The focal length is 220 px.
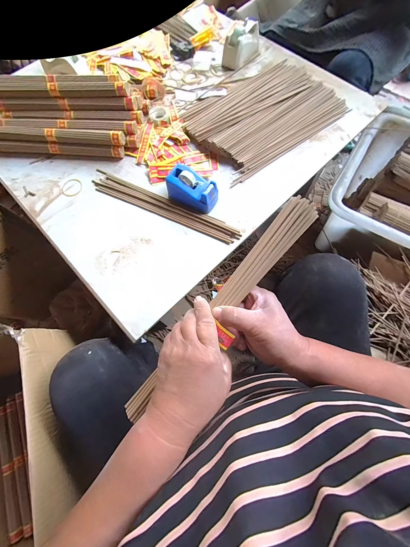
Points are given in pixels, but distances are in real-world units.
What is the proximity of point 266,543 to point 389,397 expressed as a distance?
19.3 centimetres

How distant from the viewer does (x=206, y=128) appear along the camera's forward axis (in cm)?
50.1

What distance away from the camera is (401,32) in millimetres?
616

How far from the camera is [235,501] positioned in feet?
0.496

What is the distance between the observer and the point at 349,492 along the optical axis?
14.7 centimetres

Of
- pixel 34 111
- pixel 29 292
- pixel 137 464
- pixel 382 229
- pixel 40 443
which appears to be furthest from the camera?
pixel 29 292

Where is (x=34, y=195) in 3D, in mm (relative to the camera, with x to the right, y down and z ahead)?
(-371, -170, 490)

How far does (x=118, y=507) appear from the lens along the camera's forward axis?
18.6cm

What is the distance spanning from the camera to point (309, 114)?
530mm

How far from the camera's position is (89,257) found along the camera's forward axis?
43.6 centimetres

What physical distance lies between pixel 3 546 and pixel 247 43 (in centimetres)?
137.9

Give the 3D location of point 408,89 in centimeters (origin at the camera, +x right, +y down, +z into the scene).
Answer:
(103.0, -92.9, 113.7)

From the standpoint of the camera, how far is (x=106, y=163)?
51.0 centimetres

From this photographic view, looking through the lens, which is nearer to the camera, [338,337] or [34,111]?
[338,337]

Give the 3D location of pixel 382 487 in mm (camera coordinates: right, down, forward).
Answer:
(112, 135, 142)

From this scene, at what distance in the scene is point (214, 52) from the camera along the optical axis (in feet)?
2.003

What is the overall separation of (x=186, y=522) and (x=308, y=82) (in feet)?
2.588

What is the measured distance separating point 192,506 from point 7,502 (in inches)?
29.79

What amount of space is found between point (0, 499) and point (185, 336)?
2.533ft

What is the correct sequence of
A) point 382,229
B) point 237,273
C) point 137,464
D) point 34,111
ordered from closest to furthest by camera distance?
point 137,464, point 237,273, point 34,111, point 382,229

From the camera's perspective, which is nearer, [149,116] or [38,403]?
[38,403]

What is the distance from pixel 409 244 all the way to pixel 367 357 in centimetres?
46.7

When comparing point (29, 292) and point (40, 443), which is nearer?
point (40, 443)
